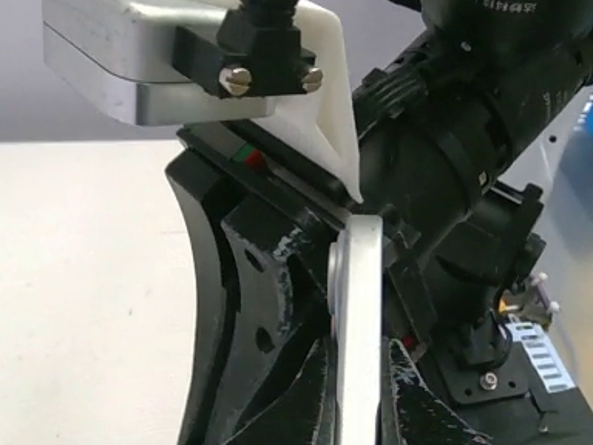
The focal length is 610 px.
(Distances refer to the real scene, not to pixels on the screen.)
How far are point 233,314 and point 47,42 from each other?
9.3 centimetres

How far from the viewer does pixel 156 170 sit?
61.5 cm

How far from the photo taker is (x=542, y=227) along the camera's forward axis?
62.1 cm

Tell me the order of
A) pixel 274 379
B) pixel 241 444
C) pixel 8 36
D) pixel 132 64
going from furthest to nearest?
pixel 8 36, pixel 274 379, pixel 132 64, pixel 241 444

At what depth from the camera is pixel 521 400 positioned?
1.499 ft

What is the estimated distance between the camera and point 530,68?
193 mm

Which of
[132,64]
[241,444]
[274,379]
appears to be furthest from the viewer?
[274,379]

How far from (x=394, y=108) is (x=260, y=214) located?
58 millimetres

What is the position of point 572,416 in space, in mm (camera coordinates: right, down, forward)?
(220, 154, 450)

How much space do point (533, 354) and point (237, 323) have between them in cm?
38.3

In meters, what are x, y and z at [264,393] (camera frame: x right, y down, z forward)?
(-0.010, 0.055, 0.194)

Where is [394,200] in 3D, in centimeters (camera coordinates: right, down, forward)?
(3.0, -0.7, 18.1)

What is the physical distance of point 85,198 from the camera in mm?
577

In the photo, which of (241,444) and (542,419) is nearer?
(241,444)

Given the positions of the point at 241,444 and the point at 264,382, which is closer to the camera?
the point at 241,444

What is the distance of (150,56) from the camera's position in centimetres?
11.7

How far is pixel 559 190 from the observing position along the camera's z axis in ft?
2.206

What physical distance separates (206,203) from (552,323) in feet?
1.470

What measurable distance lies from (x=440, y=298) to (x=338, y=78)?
14.05 inches

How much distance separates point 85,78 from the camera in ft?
0.423

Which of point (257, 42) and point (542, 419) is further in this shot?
point (542, 419)

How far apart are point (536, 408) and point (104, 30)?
44.2 centimetres

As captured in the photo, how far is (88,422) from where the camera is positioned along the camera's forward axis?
0.420 meters
